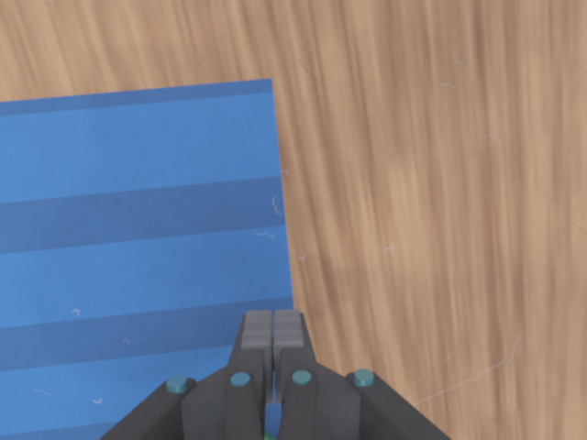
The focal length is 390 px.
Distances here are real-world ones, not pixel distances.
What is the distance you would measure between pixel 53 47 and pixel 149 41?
3.8 centimetres

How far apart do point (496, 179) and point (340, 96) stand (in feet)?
0.271

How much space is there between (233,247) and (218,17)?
9.7cm

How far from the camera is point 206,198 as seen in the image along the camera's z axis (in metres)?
0.174

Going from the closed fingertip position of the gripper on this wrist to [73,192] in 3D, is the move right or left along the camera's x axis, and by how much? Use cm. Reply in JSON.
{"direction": "left", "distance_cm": 8.9}

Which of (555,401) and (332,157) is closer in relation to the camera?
(332,157)

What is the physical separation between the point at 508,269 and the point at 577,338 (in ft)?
0.193

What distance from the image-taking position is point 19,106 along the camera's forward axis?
160 millimetres

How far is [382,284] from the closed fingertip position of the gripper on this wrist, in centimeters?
7.6

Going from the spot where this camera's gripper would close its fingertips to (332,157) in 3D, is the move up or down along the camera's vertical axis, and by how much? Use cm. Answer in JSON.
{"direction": "up", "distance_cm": 6.8}

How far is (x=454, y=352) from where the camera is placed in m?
0.202

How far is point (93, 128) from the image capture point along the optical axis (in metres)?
0.164

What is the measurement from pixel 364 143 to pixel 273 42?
0.057 metres

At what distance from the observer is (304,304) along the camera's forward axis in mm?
190

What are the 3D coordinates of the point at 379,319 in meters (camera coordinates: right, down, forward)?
(0.043, 0.050, 0.195)

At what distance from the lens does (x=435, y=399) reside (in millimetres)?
208

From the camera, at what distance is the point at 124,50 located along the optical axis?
0.518 feet

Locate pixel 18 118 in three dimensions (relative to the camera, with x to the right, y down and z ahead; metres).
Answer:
(-0.114, -0.042, 0.161)

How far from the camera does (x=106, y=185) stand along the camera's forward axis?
170 millimetres

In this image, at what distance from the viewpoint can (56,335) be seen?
185mm

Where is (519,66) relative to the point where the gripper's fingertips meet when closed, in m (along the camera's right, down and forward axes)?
(0.105, -0.107, 0.036)

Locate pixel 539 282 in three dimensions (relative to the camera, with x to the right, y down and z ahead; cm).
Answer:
(12.3, 3.1, 19.5)

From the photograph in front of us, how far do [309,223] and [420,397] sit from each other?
11.4 centimetres
